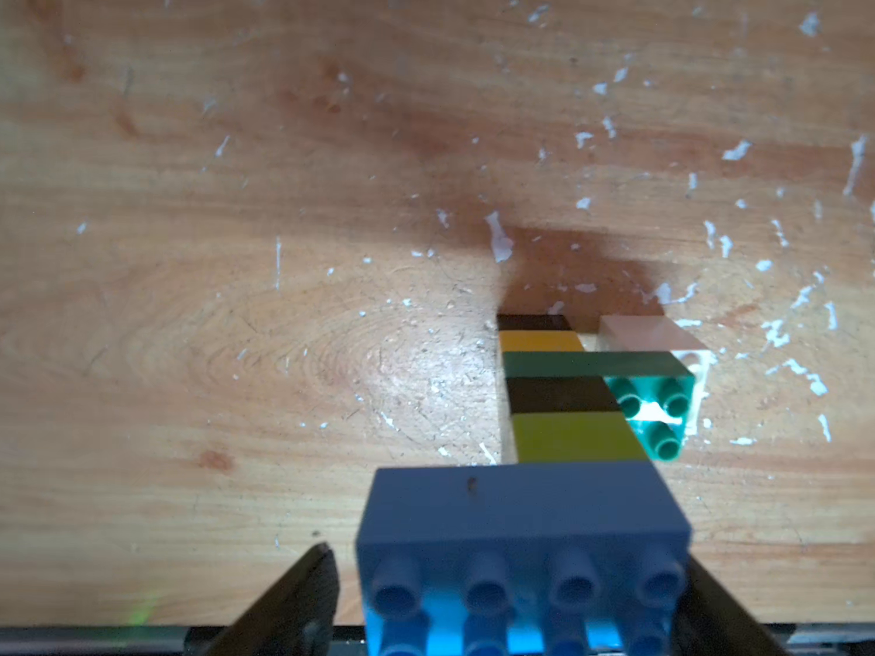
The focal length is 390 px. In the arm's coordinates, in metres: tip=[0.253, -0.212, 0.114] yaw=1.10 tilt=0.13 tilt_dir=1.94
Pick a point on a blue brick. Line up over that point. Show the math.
Blue brick: at (507, 559)
Where the gripper would land: (493, 562)
Error right in the image ≈ 0.000 m
Error up in the image ≈ 0.021 m
Image right, in the arm's axes = (cos(yaw), sin(yaw)) = (cos(1.10), sin(1.10)) = (0.454, 0.891)
Image up, in the arm's axes = (-sin(yaw), cos(yaw)) = (-0.891, 0.454)
Move = error right · image right + error up · image up = 0.000 · (0.454, 0.891) + 0.021 · (-0.891, 0.454) = (-0.019, 0.010) m
Target = tip + move = (0.253, -0.212) + (-0.019, 0.010) = (0.234, -0.202) m
Length of the move = √((-0.019)² + 0.010²) = 0.021 m
Lined up already (within 0.02 m)? 0.021 ≥ 0.02, so no
